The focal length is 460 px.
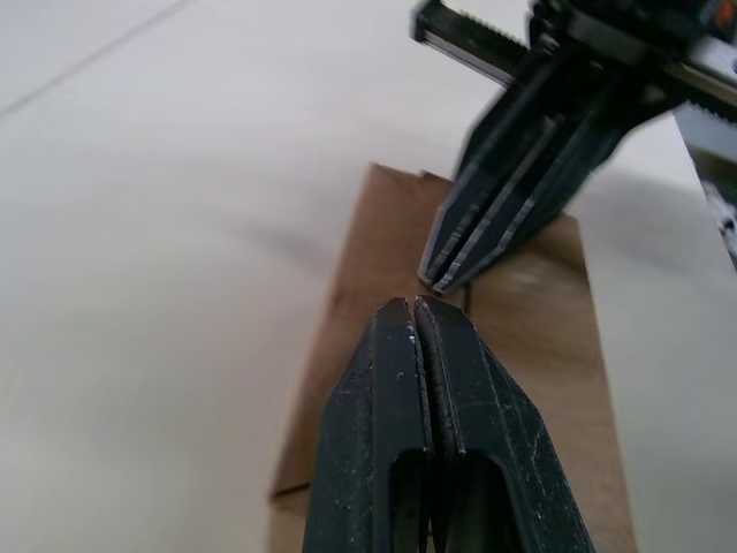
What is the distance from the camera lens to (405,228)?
126 mm

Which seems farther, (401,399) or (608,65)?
(608,65)

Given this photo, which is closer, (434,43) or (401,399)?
(401,399)

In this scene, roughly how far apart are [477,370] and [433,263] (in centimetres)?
4.4

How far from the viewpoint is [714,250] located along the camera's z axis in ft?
0.963

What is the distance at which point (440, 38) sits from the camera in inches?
6.16

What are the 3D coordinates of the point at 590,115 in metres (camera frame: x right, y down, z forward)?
(0.056, -0.040, 0.112)

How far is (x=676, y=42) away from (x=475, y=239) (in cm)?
7.2

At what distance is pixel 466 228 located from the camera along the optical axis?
0.106 m

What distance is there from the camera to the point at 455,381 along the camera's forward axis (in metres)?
0.065

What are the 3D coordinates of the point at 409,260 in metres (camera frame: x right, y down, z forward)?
(0.011, -0.004, 0.120)

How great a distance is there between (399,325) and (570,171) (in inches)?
2.48

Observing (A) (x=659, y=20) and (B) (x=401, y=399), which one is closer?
(B) (x=401, y=399)

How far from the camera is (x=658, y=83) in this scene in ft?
0.378

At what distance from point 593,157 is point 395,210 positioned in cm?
5.3

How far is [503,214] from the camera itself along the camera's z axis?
104 millimetres

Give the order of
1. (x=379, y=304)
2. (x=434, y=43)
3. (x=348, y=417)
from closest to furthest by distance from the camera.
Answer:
(x=348, y=417) < (x=379, y=304) < (x=434, y=43)

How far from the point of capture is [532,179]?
108 mm

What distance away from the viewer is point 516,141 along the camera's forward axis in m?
0.115

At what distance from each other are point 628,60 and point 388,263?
81mm

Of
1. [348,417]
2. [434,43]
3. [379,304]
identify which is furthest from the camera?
[434,43]

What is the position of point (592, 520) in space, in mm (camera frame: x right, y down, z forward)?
(43, 47, 85)

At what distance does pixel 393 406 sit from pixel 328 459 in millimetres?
11
